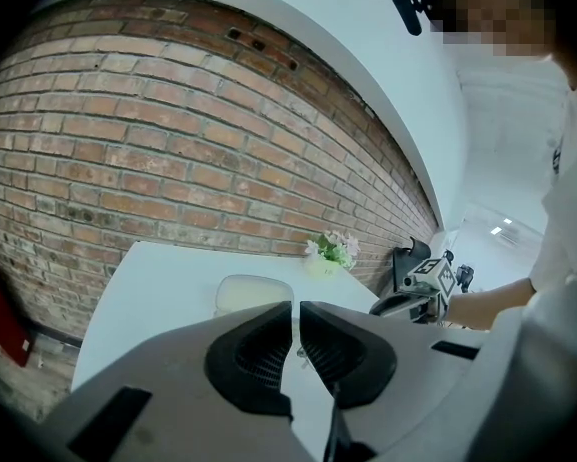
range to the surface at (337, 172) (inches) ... 21.6
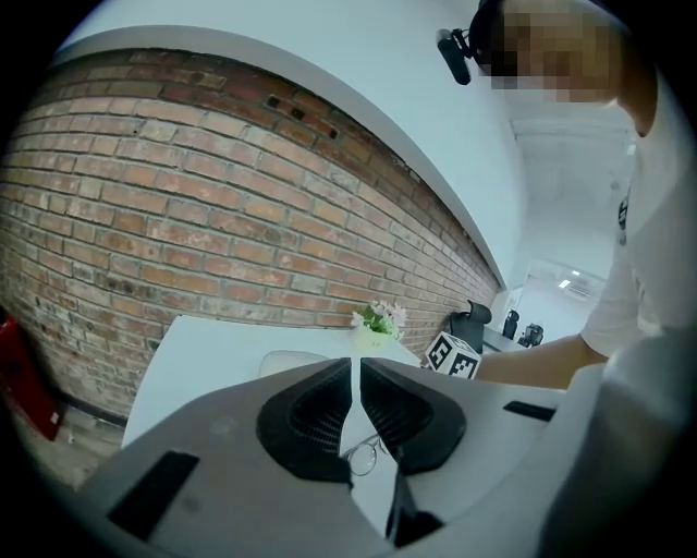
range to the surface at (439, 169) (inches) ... 18.3
